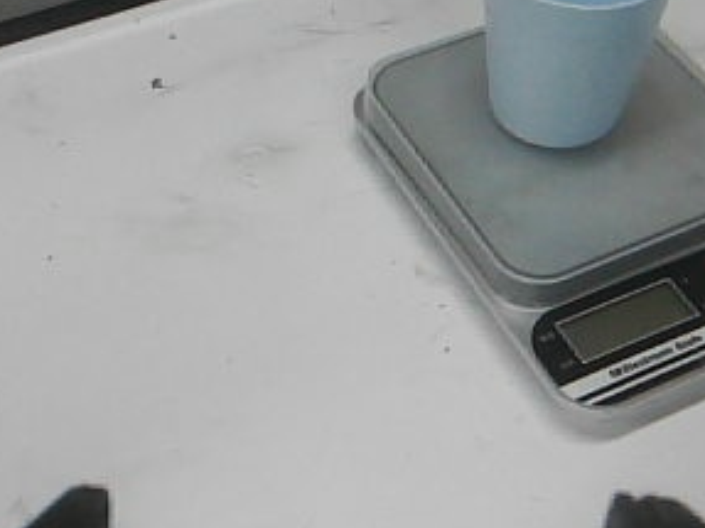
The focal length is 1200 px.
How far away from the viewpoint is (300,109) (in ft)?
1.890

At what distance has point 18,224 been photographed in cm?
52.6

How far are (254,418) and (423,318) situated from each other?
83 millimetres

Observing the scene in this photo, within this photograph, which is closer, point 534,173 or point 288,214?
point 534,173

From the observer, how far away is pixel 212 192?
1.771ft

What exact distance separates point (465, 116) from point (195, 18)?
0.176m

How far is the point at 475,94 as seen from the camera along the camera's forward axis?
0.525m

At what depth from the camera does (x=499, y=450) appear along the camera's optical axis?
0.450m

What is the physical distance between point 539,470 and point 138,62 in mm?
290

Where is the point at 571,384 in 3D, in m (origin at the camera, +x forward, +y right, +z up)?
(0.445, 0.081, -0.045)

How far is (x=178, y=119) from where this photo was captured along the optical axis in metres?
0.571

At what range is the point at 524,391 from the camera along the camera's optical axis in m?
0.467

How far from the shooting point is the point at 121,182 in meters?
0.543

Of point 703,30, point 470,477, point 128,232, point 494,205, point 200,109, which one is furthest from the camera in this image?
point 703,30

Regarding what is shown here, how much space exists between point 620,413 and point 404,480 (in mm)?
83

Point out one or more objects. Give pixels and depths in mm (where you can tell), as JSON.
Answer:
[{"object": "scale", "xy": [610, 195], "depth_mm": 486}, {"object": "cup", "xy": [578, 8]}]

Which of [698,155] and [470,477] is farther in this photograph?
[698,155]

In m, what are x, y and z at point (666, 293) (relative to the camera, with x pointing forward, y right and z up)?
(0.472, 0.124, -0.012)
